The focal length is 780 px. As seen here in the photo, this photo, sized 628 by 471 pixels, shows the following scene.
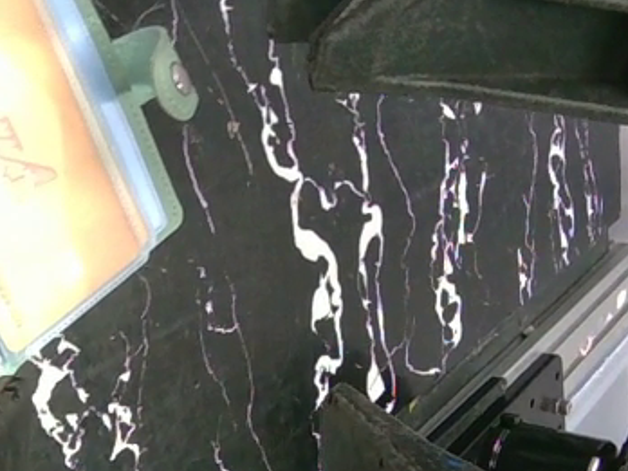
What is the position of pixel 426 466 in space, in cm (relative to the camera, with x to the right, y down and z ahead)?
(1.4, 3.0, 10.1)

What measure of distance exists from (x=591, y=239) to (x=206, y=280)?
39.8 centimetres

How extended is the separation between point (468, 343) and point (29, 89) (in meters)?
0.32

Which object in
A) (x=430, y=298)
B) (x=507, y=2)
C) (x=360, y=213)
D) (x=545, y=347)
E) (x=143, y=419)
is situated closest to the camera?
(x=507, y=2)

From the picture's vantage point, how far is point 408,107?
1.274 ft

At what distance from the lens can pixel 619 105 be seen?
0.598ft

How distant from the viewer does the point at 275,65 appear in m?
0.31

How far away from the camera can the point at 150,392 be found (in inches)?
10.36

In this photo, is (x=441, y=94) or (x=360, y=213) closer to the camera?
(x=441, y=94)

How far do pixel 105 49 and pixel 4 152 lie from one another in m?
0.05

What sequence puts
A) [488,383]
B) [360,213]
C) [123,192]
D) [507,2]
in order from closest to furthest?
[507,2] → [123,192] → [360,213] → [488,383]

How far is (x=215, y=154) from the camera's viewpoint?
0.28 metres

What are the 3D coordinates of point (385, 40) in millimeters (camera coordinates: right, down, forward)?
(13, -39, 165)

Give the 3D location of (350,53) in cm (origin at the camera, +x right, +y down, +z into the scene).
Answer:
(0.7, -3.6, 16.4)

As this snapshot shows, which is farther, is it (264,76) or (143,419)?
(264,76)

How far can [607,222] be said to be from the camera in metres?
0.63

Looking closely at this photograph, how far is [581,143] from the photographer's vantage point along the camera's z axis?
1.885 feet

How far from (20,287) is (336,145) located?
0.568ft

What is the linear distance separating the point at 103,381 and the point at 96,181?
0.221 ft

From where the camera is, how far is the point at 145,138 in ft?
0.82

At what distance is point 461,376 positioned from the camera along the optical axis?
45.2 cm

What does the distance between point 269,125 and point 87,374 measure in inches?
4.82

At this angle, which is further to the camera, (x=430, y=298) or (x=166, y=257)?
(x=430, y=298)
